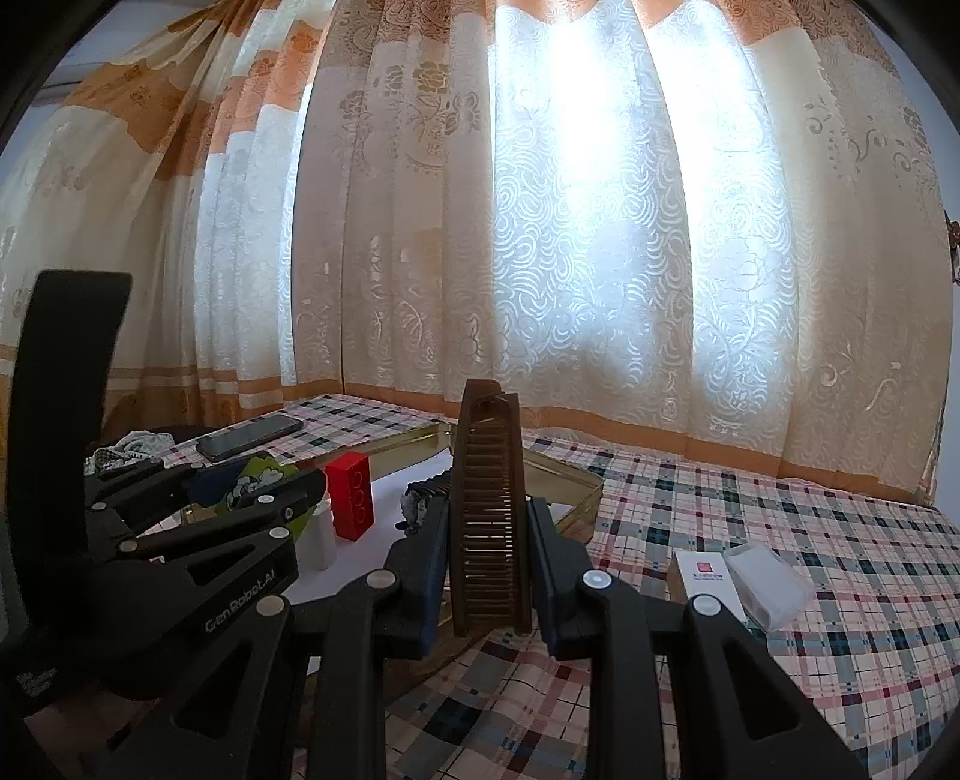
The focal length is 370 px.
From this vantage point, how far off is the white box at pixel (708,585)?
Approx. 188 mm
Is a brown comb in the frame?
Yes
